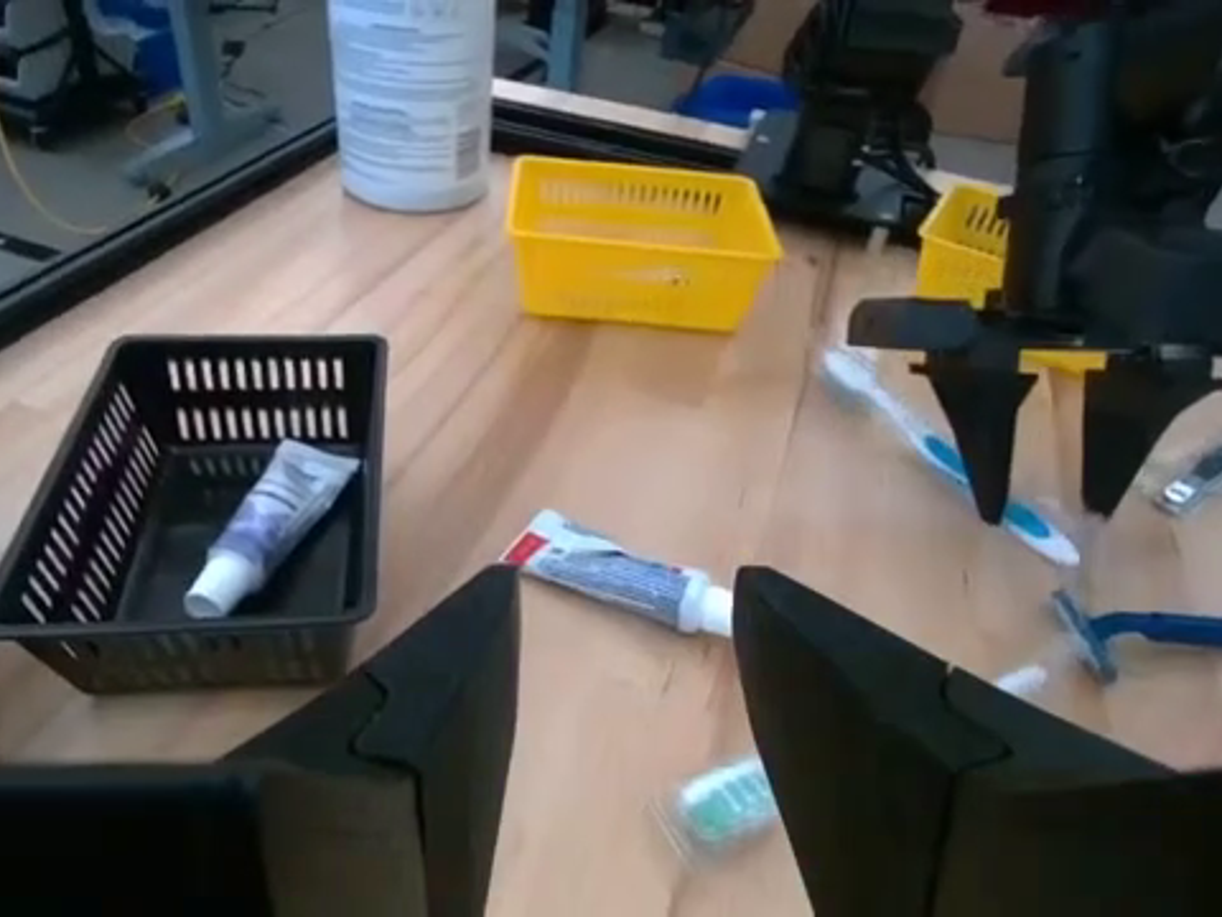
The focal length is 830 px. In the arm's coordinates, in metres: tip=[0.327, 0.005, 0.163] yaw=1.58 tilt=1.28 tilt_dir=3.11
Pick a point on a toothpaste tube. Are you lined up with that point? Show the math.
Toothpaste tube: pixel (568, 556)
Where the gripper would land if it went straight down: below the image
Offset right in the image ~ 0.013 m
Offset up in the image ~ 0.167 m
Image right, in the arm's axes = (cos(yaw), sin(yaw)) = (cos(1.58), sin(1.58)) = (-0.009, 1.000)
Image up, in the arm's axes = (-sin(yaw), cos(yaw)) = (-1.000, -0.009)
Move = offset right * image right + offset up * image up = 0.013 * (-0.009, 1.000) + 0.167 * (-1.000, -0.009) = (-0.167, 0.011) m
New position = tip + move = (0.327, 0.005) + (-0.167, 0.011) = (0.160, 0.016) m
Distance to move = sqrt((-0.167)**2 + 0.011**2) = 0.167 m
Lined up (within 0.02 m)? 0.167 >= 0.02, so no
